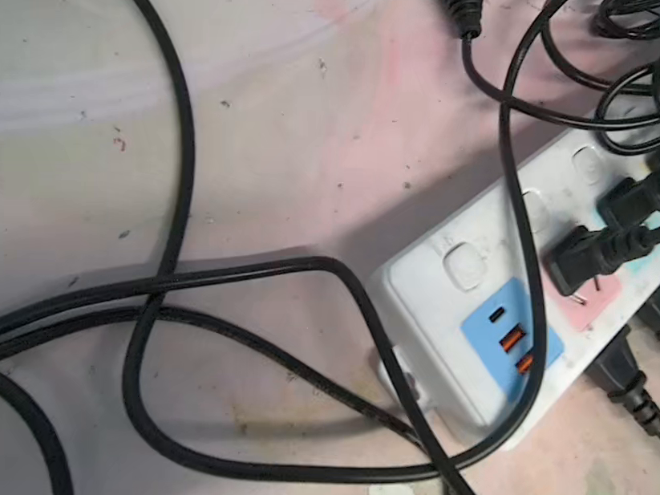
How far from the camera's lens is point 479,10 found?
25.1 centimetres

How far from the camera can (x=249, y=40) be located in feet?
0.789

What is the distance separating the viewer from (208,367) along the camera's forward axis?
202mm

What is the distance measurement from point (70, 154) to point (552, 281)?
0.610 ft

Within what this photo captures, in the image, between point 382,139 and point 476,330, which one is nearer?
point 476,330

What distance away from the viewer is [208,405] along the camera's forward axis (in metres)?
0.199

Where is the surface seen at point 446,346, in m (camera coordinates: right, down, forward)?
(0.043, 0.034, 0.190)

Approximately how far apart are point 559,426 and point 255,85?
189 millimetres

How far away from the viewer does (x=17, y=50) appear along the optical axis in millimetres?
218

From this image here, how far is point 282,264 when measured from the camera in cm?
21.1

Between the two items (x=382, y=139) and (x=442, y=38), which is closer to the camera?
(x=382, y=139)

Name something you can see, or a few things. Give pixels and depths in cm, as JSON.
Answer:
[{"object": "white power strip", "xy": [424, 291], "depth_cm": 19.5}]

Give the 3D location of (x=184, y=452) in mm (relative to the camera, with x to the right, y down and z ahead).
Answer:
(-45, 63, 188)

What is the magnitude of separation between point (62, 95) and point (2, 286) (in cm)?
6.7

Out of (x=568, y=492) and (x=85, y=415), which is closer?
(x=85, y=415)

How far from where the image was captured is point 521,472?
0.697ft

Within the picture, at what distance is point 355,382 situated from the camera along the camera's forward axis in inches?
8.30

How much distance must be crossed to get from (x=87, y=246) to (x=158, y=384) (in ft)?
0.168
